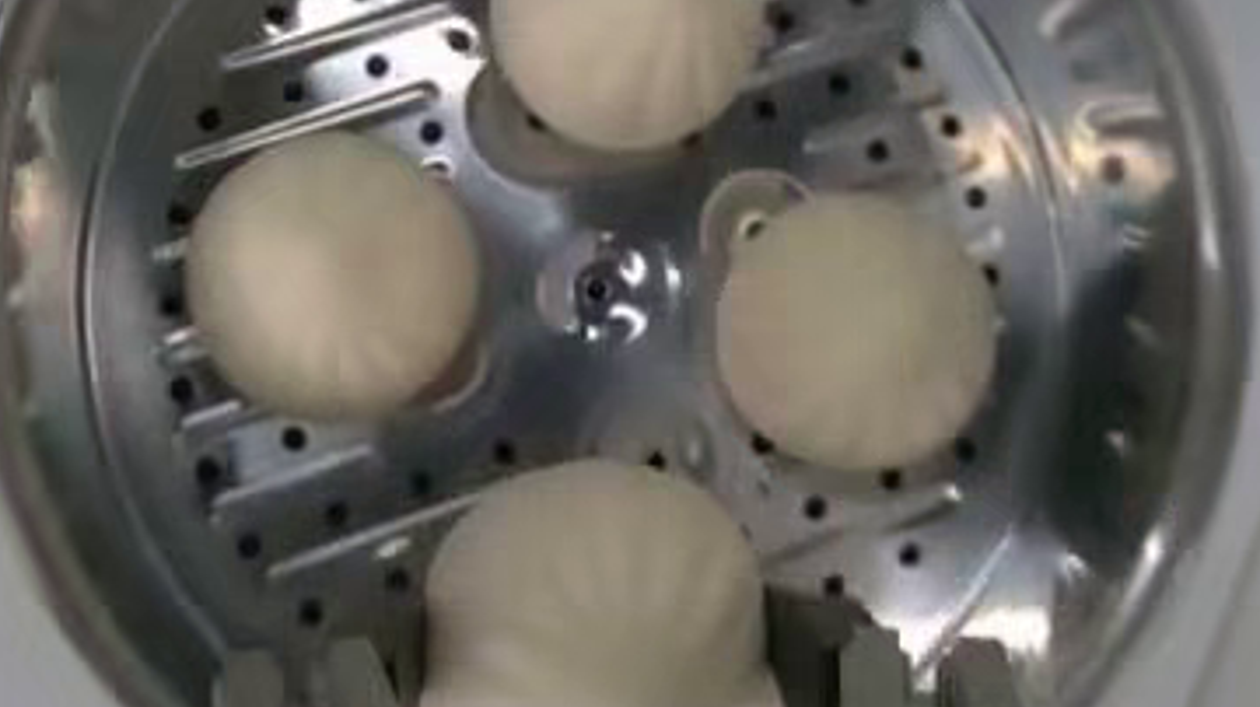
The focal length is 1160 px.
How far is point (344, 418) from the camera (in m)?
0.298
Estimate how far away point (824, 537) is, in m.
0.321
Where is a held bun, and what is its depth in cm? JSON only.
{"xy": [596, 596], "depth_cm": 23.7}
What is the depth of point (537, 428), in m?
0.323
